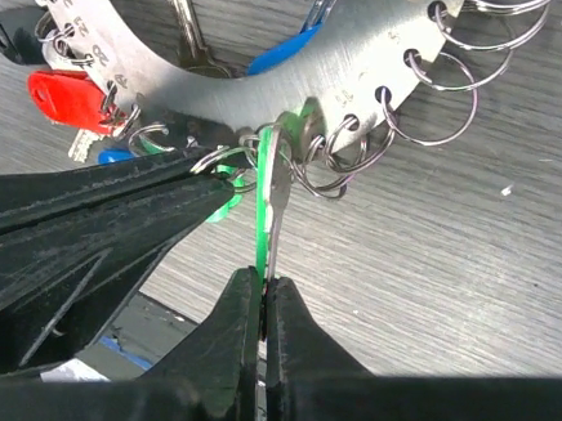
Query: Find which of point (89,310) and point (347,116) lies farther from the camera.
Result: Point (89,310) is further away.
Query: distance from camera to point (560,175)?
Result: Maybe 13.6 centimeters.
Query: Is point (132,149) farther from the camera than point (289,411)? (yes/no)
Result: Yes.
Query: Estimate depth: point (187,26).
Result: Somewhere near 17.0 centimeters.
